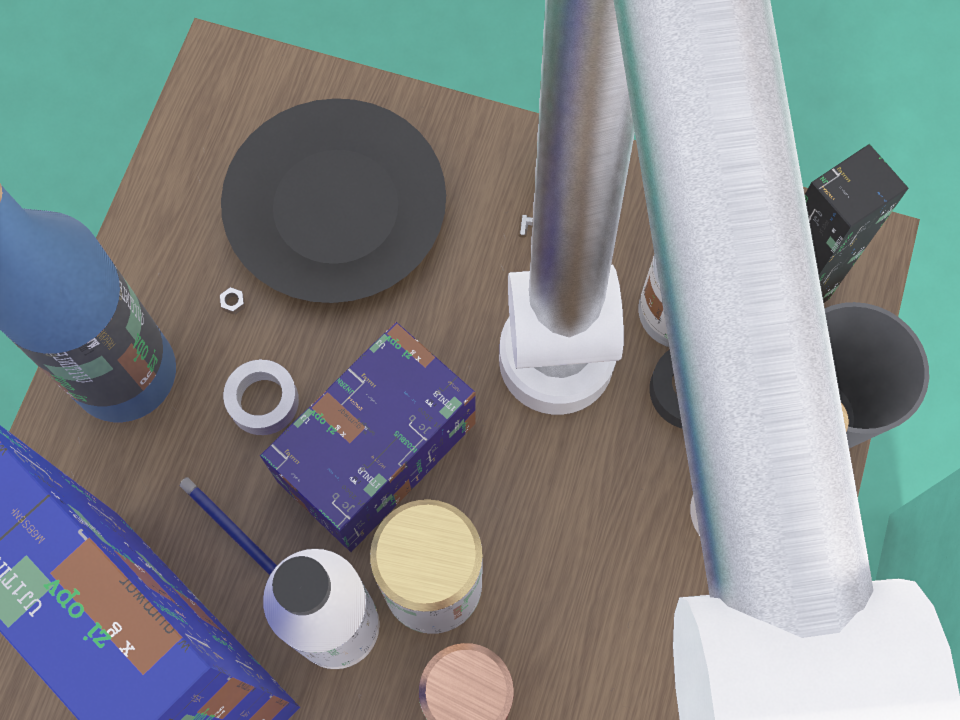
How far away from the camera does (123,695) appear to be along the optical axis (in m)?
0.55

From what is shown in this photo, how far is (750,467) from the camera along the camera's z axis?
361 millimetres

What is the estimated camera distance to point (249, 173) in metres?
0.94

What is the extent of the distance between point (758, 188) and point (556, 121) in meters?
0.24

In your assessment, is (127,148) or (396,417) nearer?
(396,417)

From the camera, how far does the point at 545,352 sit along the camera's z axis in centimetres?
80.0

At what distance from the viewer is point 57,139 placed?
186.7 cm

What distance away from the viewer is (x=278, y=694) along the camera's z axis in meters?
0.76

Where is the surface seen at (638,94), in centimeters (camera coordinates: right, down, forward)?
(4.8, -8.1, 38.7)

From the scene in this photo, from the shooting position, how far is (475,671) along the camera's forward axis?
2.324 ft

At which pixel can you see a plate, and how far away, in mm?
(333,200), 944 mm

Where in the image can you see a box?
(372,436)

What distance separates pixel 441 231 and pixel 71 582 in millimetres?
451

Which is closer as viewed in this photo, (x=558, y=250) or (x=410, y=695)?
(x=558, y=250)

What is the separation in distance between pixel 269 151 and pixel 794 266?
64.3 centimetres

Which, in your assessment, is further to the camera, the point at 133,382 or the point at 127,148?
the point at 127,148

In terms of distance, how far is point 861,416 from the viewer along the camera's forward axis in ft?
2.88

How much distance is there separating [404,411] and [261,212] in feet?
0.71

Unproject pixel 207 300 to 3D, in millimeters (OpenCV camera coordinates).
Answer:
(-198, -43, 923)
